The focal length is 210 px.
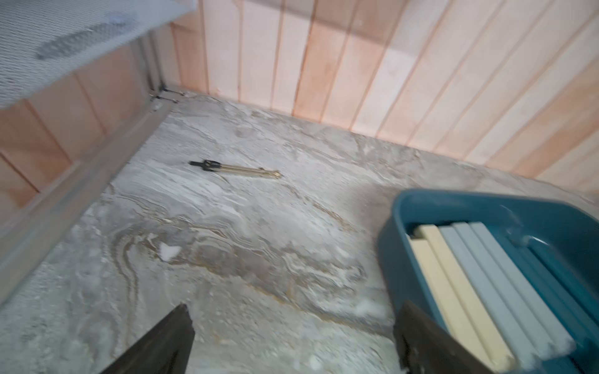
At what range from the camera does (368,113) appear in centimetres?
43.1

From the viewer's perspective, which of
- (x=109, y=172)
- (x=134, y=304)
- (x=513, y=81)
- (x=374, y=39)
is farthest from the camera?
(x=513, y=81)

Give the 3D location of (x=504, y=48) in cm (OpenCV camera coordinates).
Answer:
(34.9, -22.1, 35.0)

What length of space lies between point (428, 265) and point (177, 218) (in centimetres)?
29.4

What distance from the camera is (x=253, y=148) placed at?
34.8 cm

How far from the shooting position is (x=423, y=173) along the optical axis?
15.87 inches

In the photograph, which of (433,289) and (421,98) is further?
(421,98)

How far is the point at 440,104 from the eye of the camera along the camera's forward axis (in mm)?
413

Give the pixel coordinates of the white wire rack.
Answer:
[64,42]

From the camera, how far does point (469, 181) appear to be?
41.7 centimetres

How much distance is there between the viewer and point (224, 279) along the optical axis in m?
0.221

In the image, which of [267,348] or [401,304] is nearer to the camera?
[267,348]

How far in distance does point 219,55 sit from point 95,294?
0.371 meters

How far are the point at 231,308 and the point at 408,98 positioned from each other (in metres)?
0.444

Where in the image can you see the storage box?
(392, 259)

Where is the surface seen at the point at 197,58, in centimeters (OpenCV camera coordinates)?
(-17.9, -22.5, 38.3)

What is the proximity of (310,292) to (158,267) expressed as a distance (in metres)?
0.161

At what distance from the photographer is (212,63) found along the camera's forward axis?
38.7cm

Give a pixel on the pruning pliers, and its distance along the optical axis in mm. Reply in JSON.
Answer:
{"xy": [213, 166], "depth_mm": 301}

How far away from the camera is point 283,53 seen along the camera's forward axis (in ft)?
1.218
